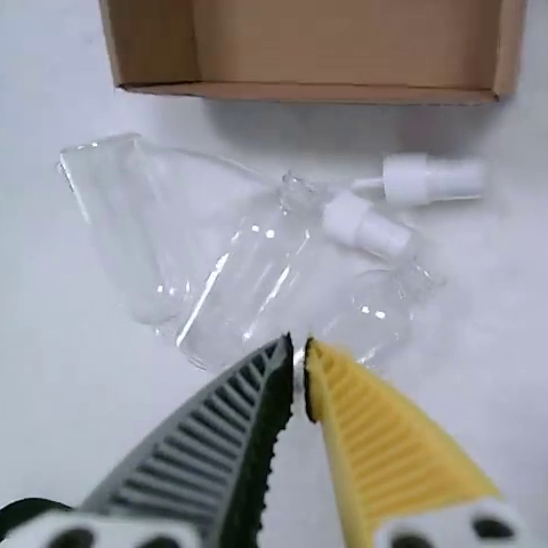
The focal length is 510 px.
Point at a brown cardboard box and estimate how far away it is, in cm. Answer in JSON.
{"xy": [282, 50], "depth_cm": 23.4}
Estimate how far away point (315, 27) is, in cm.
22.6
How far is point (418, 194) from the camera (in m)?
0.220
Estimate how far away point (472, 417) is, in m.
0.253
